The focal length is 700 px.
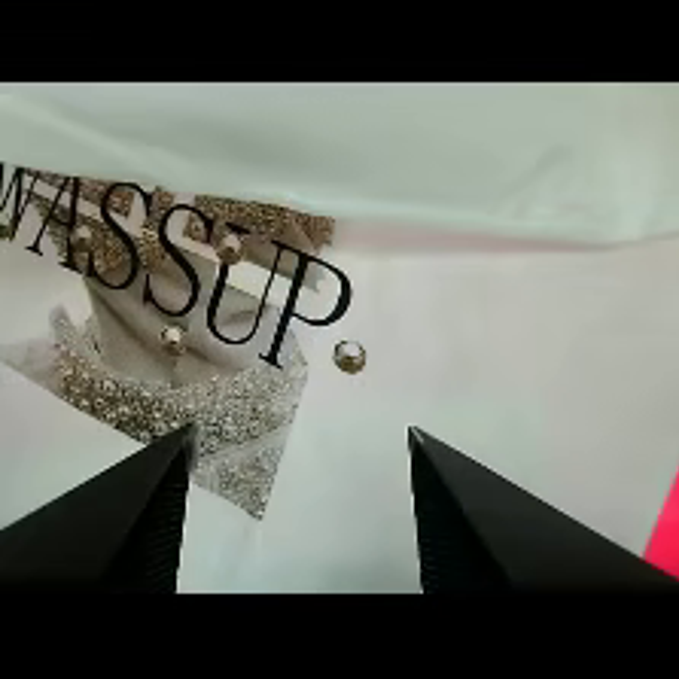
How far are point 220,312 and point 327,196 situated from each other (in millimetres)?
72

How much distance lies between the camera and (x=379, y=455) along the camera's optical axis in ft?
0.968

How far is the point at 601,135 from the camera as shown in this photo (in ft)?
0.830

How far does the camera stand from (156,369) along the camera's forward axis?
33.2 centimetres

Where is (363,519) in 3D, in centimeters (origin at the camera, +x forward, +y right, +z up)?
(30.1, 1.1, -7.8)

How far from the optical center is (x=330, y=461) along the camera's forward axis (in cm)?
30.3

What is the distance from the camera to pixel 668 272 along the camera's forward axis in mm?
252

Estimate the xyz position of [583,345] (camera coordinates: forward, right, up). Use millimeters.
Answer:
(263, 89, -2)

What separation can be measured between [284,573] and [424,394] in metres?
0.111

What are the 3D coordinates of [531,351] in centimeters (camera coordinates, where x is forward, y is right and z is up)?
(27.0, 7.3, -0.5)

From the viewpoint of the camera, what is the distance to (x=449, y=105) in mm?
273

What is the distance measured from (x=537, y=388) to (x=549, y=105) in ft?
0.335

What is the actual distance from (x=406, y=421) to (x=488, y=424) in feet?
0.109

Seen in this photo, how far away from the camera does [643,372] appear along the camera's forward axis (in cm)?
25.7

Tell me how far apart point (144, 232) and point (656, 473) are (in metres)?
0.238

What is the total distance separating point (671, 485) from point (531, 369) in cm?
6.3

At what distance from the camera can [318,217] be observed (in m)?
0.295

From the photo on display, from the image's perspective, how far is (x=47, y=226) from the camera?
0.347 metres
